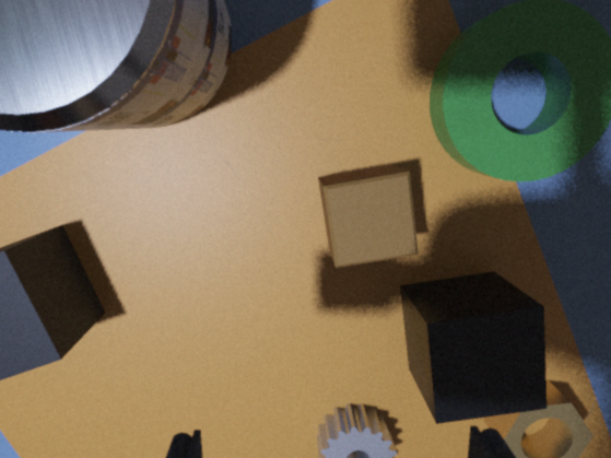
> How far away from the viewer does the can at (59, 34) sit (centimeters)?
9.8cm
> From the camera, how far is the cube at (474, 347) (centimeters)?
18.9cm
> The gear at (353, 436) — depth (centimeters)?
22.6cm
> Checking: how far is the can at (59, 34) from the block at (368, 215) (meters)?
0.123m
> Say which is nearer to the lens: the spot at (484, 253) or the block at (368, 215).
the block at (368, 215)
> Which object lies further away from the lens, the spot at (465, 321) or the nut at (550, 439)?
the nut at (550, 439)
